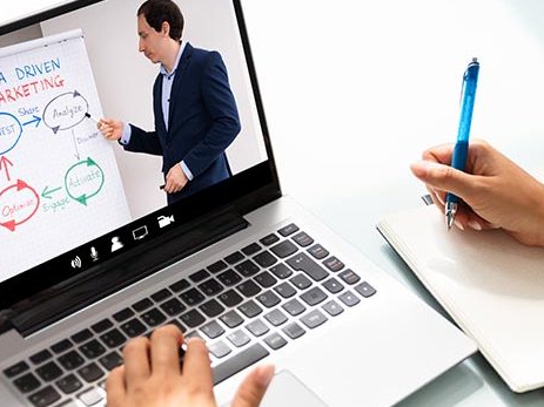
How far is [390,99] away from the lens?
117 cm

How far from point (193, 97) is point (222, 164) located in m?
0.07

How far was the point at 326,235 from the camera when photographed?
3.08 ft

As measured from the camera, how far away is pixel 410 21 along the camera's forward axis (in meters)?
1.27

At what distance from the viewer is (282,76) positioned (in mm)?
1198

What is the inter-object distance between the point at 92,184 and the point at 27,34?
133 millimetres

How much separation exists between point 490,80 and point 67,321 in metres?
0.59

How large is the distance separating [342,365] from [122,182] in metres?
0.24

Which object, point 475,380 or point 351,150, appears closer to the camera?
point 475,380

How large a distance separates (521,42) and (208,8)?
0.50 metres

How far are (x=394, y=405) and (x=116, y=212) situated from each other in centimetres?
28

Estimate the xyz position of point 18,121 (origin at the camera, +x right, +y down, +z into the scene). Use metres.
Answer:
(-0.20, -0.06, 0.81)

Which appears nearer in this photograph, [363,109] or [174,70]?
[174,70]

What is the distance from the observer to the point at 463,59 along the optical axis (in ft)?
4.00

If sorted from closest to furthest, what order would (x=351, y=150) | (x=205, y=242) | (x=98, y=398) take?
1. (x=98, y=398)
2. (x=205, y=242)
3. (x=351, y=150)

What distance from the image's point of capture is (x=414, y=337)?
843 millimetres

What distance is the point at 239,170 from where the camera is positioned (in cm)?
94

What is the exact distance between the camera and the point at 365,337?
84cm

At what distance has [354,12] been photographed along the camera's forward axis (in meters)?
1.29

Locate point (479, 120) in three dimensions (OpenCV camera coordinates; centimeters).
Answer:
(23, -9, 114)

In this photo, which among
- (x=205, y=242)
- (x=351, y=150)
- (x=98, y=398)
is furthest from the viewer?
(x=351, y=150)

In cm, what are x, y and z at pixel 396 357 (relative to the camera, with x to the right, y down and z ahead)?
(10, 12, 83)
